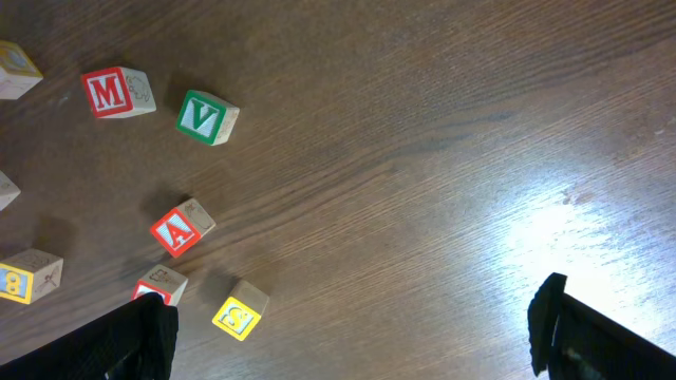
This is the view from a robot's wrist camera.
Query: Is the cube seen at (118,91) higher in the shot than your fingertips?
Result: Yes.
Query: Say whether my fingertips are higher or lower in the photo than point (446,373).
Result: In the photo, the fingertips appear higher than point (446,373).
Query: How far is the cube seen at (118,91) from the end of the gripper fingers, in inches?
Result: The fingertips are 9.1 inches from the cube seen at (118,91).
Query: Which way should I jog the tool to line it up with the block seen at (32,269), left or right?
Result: Pretty sure it's left.
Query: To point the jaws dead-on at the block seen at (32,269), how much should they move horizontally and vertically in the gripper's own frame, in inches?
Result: To line the gripper up with the block seen at (32,269) in its own frame, it should move 9.7 inches to the left and 4.1 inches down.
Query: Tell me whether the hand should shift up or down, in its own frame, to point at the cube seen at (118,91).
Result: To aim directly at the cube seen at (118,91), the end effector must shift, in its own frame, up.
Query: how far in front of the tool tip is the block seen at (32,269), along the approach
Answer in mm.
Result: 150 millimeters in the pointing direction.
